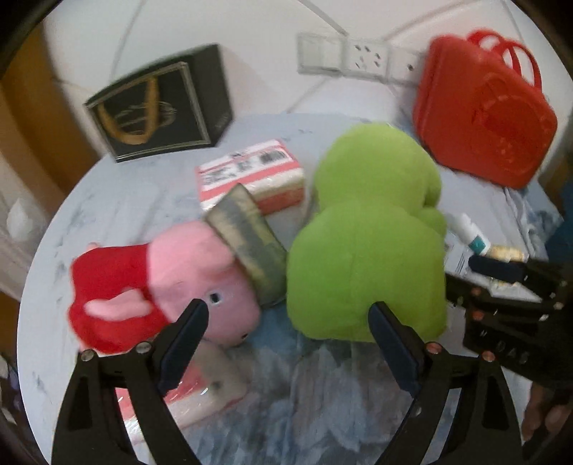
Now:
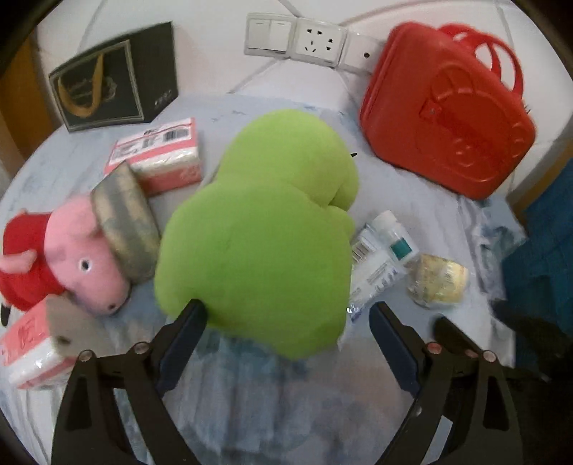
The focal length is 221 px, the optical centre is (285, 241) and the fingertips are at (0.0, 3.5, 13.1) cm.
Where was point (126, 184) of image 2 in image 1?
[249, 208]
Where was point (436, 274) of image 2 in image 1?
[503, 261]
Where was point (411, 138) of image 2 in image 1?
[465, 144]
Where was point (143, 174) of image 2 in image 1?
[254, 198]
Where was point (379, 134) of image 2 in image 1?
[438, 142]
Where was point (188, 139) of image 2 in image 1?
[290, 161]
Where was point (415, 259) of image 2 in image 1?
[489, 251]
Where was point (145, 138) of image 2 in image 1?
[236, 161]
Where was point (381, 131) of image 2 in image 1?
[440, 139]
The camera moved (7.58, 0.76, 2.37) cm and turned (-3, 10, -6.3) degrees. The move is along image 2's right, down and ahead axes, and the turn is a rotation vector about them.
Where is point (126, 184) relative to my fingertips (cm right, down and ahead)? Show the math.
In image 1: (249, 208)
Lens distortion: too large to triangulate
Estimated depth ≈ 14.9 cm
Right of the camera ≈ -13.7 cm
Down from the camera ≈ -5.0 cm
Offset = (right, down, depth) − fingertips = (-13.7, -5.0, 14.9) − (0.0, 3.5, 13.1) = (-13.7, -8.5, 1.8) cm
Between the fingers? no
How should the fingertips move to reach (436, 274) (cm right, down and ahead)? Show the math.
In image 1: (503, 261)
Lens distortion: too large to triangulate
Estimated depth ≈ 20.3 cm
Right of the camera ≈ 16.9 cm
Down from the camera ≈ 3.7 cm
Offset = (right, down, depth) − fingertips = (16.9, 3.7, 20.3) − (0.0, 3.5, 13.1) = (16.9, 0.2, 7.2) cm
Between the fingers? no
